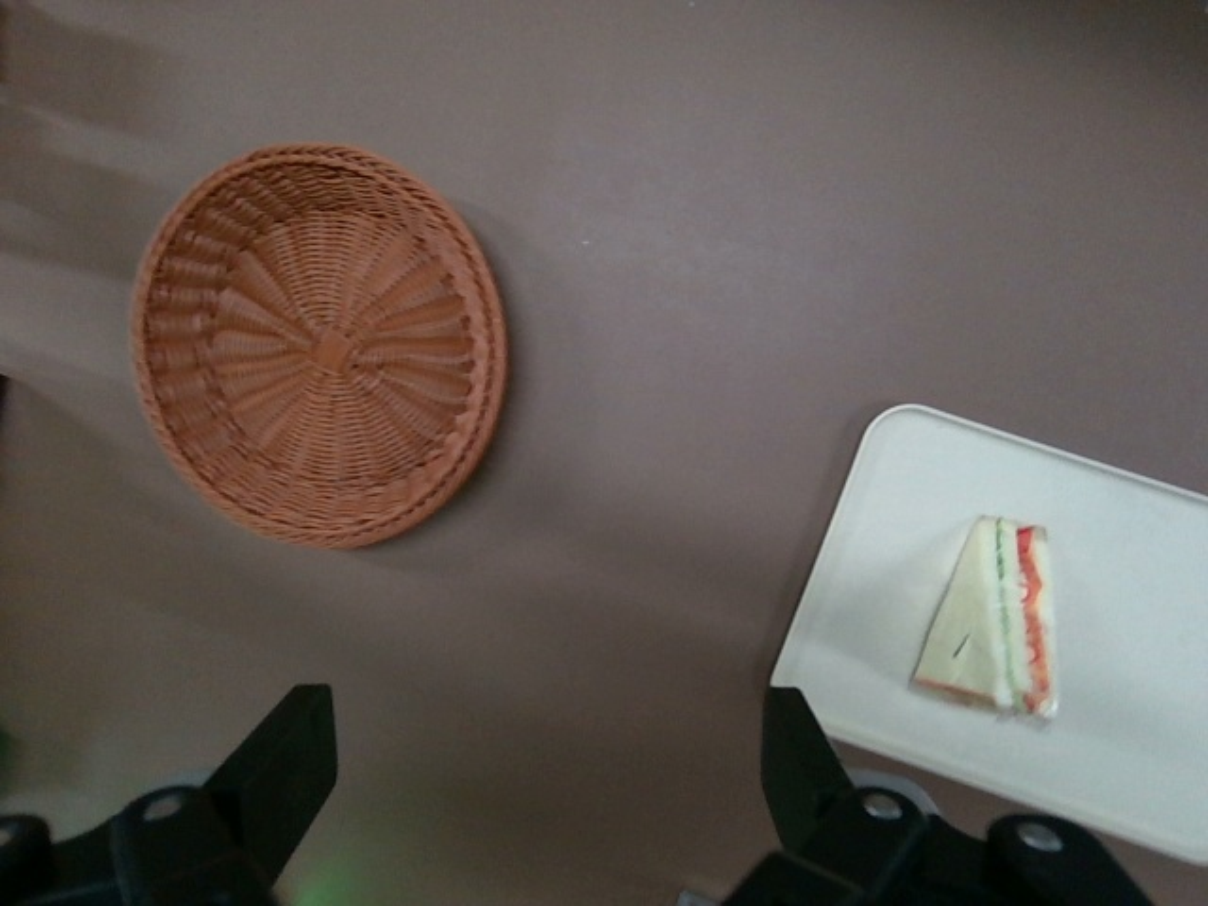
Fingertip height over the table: 412 millimetres.
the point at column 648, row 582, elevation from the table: 0 millimetres.
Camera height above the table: 564 millimetres.
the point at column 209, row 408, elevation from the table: 22 millimetres.
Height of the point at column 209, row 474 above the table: 46 millimetres.
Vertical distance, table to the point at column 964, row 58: 0 millimetres.
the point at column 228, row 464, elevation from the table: 32 millimetres.
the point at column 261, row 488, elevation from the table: 31 millimetres.
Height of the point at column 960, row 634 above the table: 41 millimetres.
